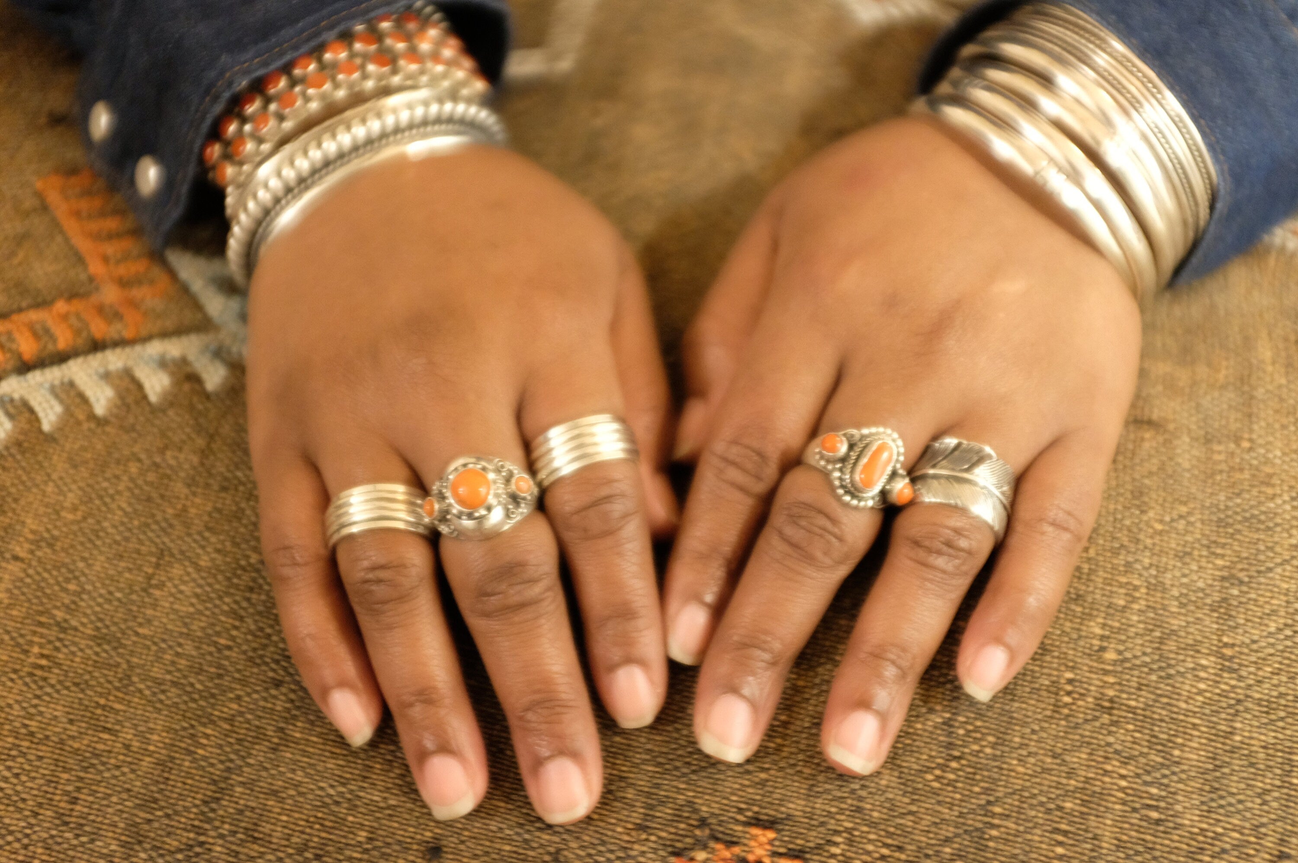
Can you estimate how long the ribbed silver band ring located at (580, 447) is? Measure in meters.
Taking its longest dimension, the ribbed silver band ring located at (580, 447) measures about 0.021 meters.
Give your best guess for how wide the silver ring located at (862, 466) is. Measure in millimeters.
Edge to edge, the silver ring located at (862, 466) spans 23 millimeters.
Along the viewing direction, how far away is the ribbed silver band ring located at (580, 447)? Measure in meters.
The range from the camera to the ribbed silver band ring located at (580, 447) is 0.236 meters.
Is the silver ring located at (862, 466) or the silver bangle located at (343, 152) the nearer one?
Between the silver ring located at (862, 466) and the silver bangle located at (343, 152), the one more in the foreground is the silver ring.
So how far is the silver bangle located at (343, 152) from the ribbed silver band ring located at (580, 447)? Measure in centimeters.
The straight-line distance between the silver bangle located at (343, 152) and the ribbed silver band ring located at (580, 447) is 9.3 centimeters.
